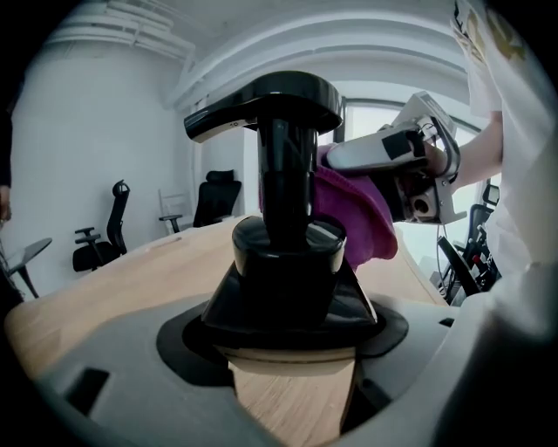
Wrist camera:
what is distance of the spot at pixel column 350, row 162 to the camera
Measure in metres. Tell me briefly.
It's roughly 0.095 metres from the lens.
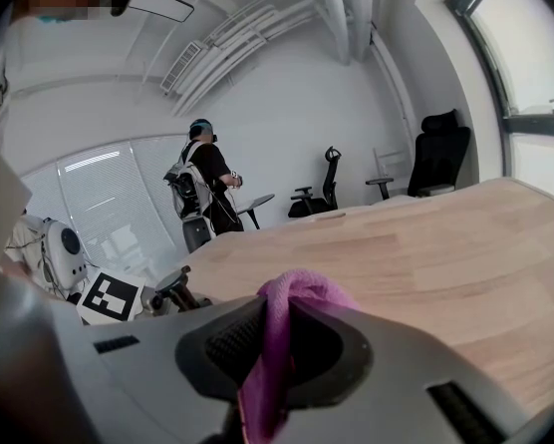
what is distance of the spot at pixel column 332, row 310 to the camera
Measure in metres. Tell me briefly.
It's roughly 0.073 metres from the lens.
